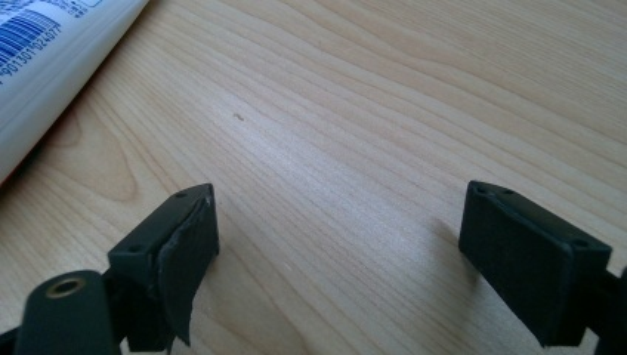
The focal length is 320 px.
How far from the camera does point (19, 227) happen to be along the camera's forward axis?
106mm

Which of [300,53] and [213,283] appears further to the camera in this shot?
[300,53]

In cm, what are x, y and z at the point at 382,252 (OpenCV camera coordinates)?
(2.2, 2.4, 10.3)

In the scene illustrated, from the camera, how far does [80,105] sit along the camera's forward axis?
0.132 metres

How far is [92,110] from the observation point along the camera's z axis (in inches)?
5.13

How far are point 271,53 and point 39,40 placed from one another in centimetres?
8.5

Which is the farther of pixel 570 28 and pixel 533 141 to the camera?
pixel 570 28

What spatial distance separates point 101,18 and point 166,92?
0.132 ft

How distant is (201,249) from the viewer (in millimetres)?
77

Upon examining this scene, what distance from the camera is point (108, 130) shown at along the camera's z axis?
0.125 m

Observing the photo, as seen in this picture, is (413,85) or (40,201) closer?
(40,201)

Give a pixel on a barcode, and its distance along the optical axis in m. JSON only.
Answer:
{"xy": [21, 39], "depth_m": 0.109}

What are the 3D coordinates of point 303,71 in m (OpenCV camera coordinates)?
(-0.004, -0.046, 0.141)

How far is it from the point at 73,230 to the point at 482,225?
12.4 centimetres

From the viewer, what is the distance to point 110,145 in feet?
0.400

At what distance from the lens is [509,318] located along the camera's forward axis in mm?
94

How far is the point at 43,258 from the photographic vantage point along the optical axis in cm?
10.1

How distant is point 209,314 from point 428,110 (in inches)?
4.31
